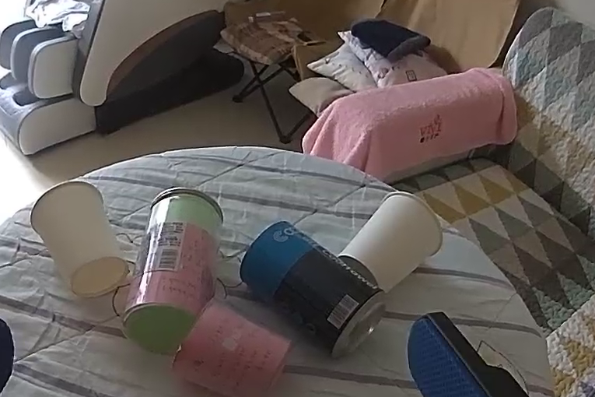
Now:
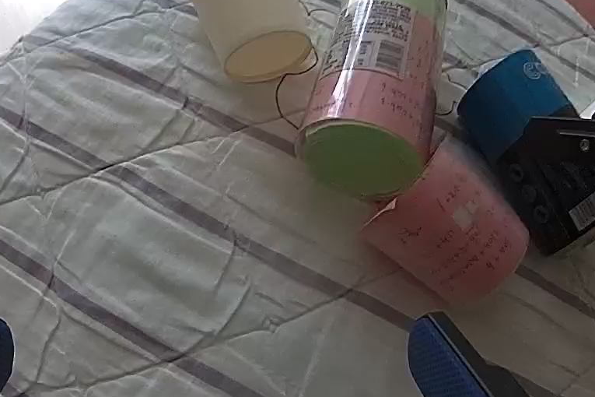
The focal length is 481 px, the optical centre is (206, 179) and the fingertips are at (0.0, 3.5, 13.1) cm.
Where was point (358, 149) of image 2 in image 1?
[156, 322]
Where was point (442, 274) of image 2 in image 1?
[230, 383]
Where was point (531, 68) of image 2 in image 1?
[280, 234]
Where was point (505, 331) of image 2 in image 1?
out of view
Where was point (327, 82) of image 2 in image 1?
[136, 284]
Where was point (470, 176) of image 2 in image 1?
[235, 317]
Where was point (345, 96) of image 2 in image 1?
[145, 290]
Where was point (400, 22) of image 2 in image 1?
[175, 234]
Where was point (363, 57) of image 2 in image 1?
[152, 263]
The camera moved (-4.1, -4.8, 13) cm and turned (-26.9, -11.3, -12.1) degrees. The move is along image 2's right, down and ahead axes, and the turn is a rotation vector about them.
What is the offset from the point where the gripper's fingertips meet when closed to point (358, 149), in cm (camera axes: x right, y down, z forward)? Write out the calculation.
Same point in image 1: (156, 322)
Lens distortion: too large to triangulate
Depth by eye ≈ 21.4 cm
Right of the camera ≈ 7.0 cm
Down from the camera ≈ -1.4 cm
From the fingertips = (right, down, depth) - fingertips = (7.0, -1.4, 21.4) - (0.0, 3.5, 13.1) = (7.0, -4.9, 8.3) cm
Would the fingertips close on that exact spot? no
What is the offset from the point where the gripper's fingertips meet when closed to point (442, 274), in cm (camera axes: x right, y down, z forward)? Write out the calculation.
Same point in image 1: (230, 383)
Lens distortion: too large to triangulate
Depth by eye ≈ 19.8 cm
Right of the camera ≈ 10.8 cm
Down from the camera ≈ 4.4 cm
From the fingertips = (right, down, depth) - fingertips = (10.8, 4.4, 19.8) - (0.0, 3.5, 13.1) = (10.8, 0.9, 6.7) cm
Would the fingertips close on that exact spot? no
